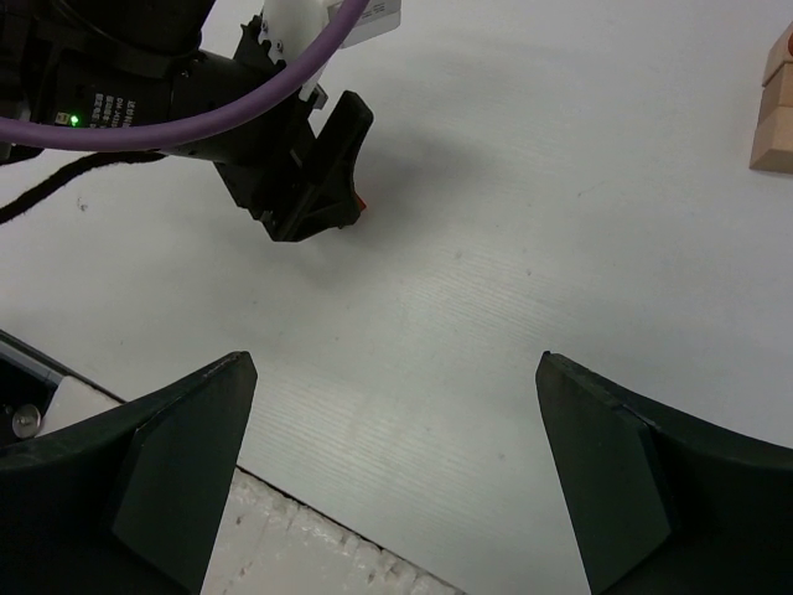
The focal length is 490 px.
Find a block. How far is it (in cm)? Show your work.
Pixel: (772, 154)
Edges: (771, 114), (771, 170)
Apparent size = 170 - 114 = 56 px
Real size ~ 3.5 cm
Depth = focal length * real size / apparent size = 490 * 3.5 / 56 = 30.6 cm
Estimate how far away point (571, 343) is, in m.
0.34
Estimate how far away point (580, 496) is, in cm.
11.3
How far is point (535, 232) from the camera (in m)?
0.36
